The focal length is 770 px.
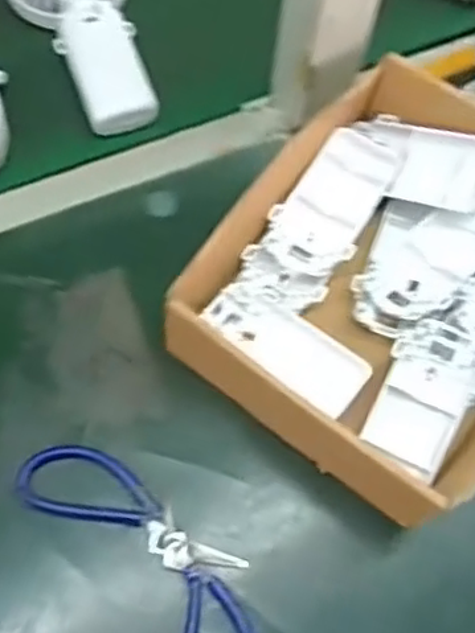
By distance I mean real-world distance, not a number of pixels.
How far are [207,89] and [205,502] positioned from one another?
0.287 m

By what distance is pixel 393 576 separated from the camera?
0.407 m

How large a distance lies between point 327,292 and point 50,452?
7.37 inches

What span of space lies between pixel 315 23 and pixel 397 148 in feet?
0.321

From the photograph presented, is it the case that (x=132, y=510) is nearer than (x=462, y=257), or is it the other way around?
(x=132, y=510)

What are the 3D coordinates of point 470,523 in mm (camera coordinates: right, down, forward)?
(127, 114, 416)

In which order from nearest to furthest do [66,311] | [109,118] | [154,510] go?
[154,510] → [66,311] → [109,118]

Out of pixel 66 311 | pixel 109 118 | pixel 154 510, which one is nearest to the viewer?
pixel 154 510

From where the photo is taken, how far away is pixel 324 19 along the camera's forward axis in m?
0.436

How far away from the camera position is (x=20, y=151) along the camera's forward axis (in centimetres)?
51.6

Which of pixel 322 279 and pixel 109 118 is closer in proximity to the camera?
pixel 322 279

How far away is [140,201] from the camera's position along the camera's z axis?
19.04 inches

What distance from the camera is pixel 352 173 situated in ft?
1.566

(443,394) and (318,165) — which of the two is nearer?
(443,394)

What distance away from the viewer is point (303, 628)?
0.398m

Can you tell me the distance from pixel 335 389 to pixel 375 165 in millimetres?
145

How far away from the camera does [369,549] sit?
413mm

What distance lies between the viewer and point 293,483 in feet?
1.404

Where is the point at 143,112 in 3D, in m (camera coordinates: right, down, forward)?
(-0.063, -0.134, 0.522)

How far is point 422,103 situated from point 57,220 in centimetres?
23.3

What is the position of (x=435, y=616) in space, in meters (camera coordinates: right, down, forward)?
(0.105, 0.160, 0.399)

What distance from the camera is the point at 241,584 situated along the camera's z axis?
0.408 meters

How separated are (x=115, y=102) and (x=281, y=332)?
0.196 meters
